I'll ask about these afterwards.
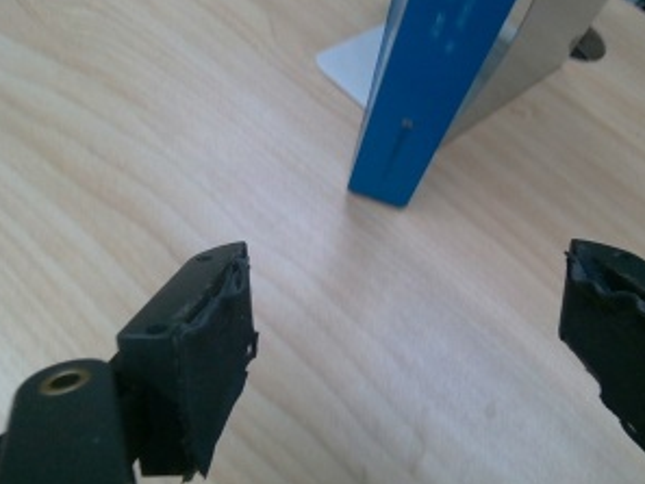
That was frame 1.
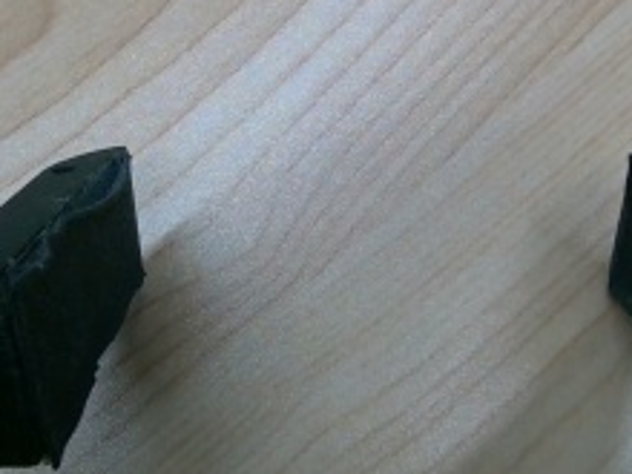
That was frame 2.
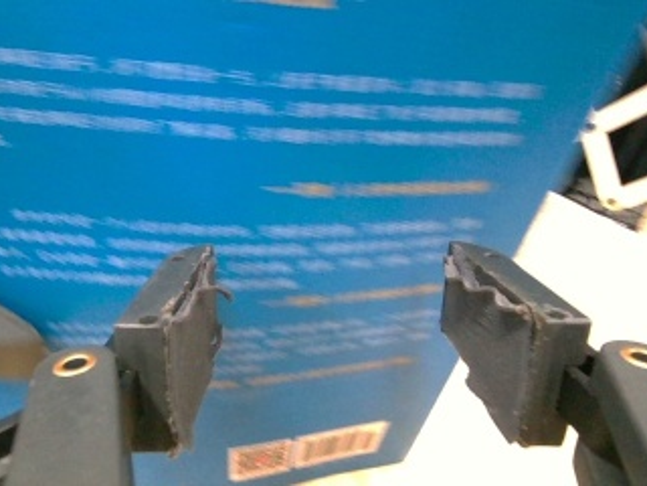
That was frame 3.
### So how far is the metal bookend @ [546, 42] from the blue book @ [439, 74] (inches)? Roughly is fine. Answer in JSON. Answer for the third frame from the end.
{"result_in": 4}

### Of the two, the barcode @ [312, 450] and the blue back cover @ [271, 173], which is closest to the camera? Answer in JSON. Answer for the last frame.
{"result": "blue back cover"}

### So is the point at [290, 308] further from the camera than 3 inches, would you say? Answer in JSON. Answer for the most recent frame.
{"result": true}

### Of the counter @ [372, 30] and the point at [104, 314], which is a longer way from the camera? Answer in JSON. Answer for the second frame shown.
{"result": "counter @ [372, 30]"}

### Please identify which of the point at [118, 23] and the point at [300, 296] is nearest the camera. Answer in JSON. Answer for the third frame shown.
{"result": "point at [118, 23]"}

